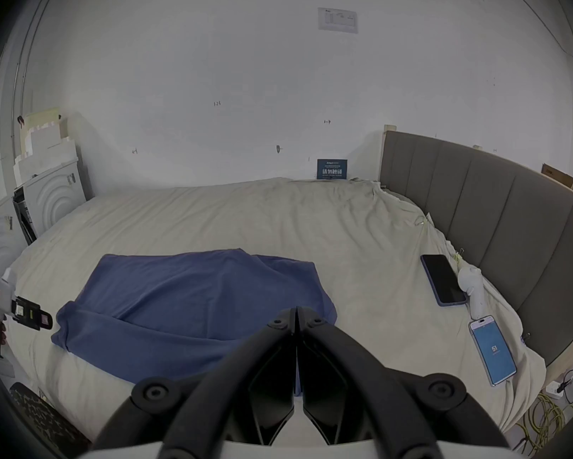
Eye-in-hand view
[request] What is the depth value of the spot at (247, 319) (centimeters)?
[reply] It's roughly 34.9 cm from the lens.
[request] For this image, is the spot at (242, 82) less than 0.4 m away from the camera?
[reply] no
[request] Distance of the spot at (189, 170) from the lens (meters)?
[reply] Close to 1.129 m.
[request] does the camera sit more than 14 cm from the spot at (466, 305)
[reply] yes
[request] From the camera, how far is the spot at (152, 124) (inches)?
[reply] About 38.4 in.
